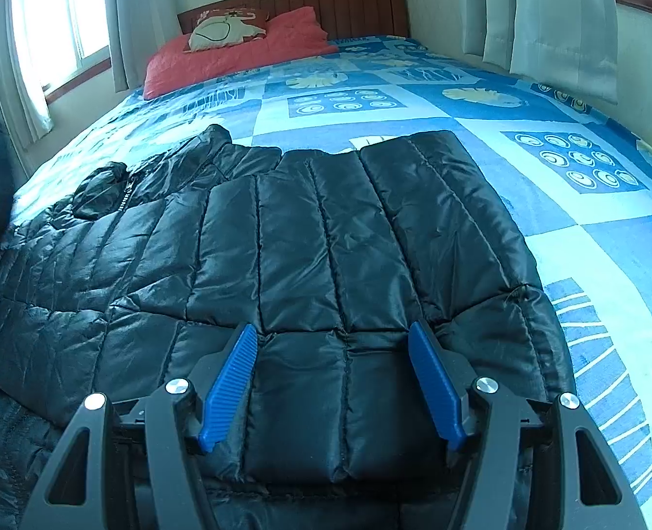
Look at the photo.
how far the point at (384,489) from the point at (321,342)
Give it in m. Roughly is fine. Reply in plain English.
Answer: In the real scene, the point at (384,489) and the point at (321,342) are separated by 0.07 metres, point to point.
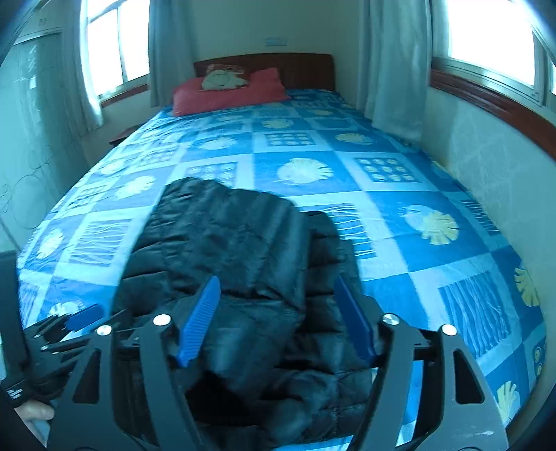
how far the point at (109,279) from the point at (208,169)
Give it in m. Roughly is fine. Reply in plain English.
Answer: In the real scene, the point at (109,279) and the point at (208,169) are separated by 0.40 metres, point to point.
